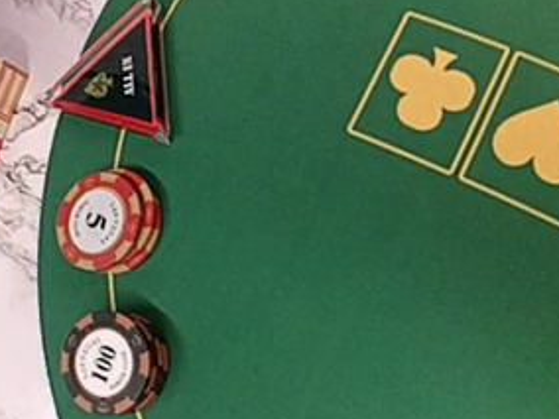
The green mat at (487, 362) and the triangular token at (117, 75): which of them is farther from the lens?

The triangular token

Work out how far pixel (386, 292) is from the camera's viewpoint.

Approximately 23.4 centimetres

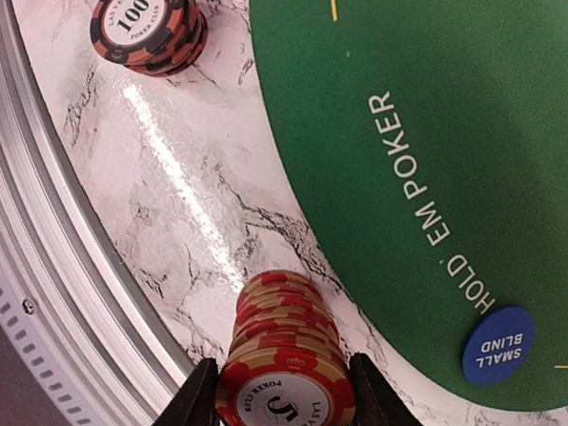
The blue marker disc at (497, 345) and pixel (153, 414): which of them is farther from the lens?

Pixel (153, 414)

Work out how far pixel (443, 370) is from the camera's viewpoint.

Approximately 14.6 centimetres

